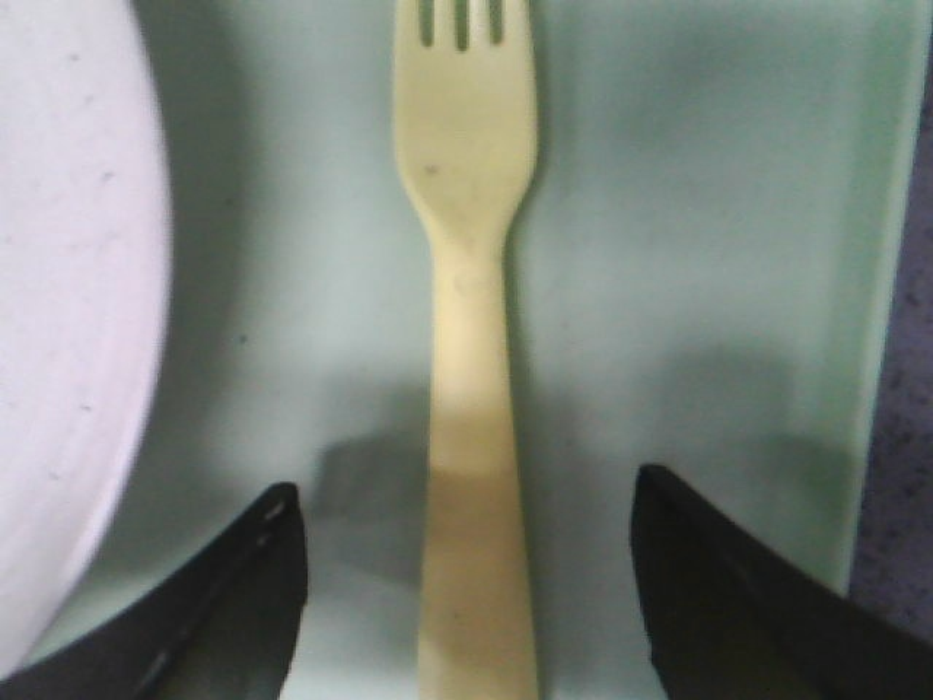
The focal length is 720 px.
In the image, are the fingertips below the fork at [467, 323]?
Yes.
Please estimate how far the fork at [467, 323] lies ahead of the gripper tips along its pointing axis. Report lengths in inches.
Around 0.8 inches to go.
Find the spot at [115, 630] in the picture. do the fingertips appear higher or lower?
In the picture, the fingertips appear higher than the spot at [115, 630].
